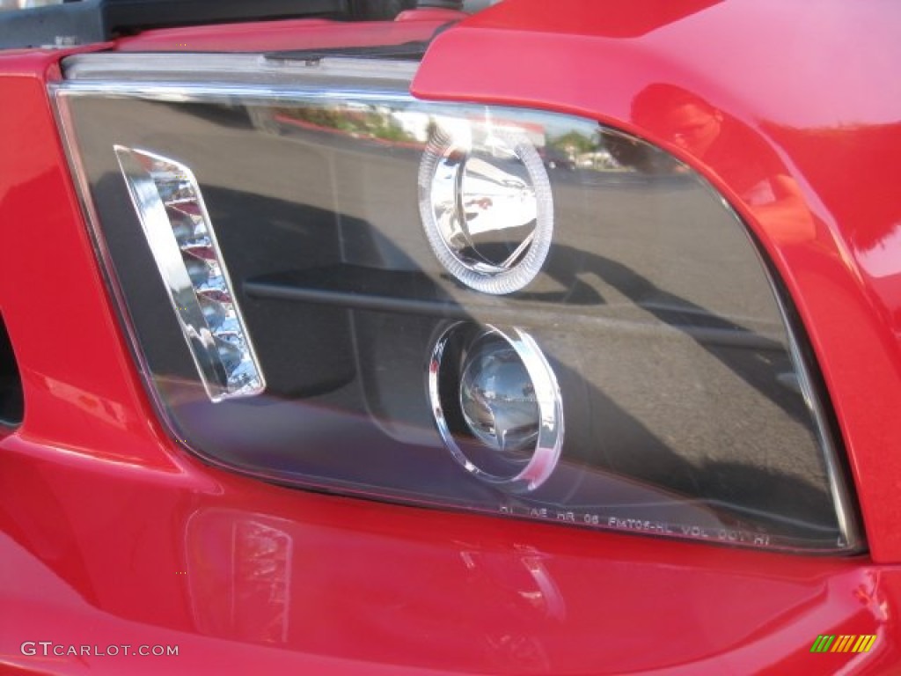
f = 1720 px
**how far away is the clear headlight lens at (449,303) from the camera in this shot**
The distance between the lens and the clear headlight lens at (449,303) is 34.3 inches.

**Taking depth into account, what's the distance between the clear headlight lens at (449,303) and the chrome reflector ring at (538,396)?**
The actual distance between the clear headlight lens at (449,303) and the chrome reflector ring at (538,396) is close to 2.6 inches.

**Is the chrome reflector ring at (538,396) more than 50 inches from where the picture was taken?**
No.

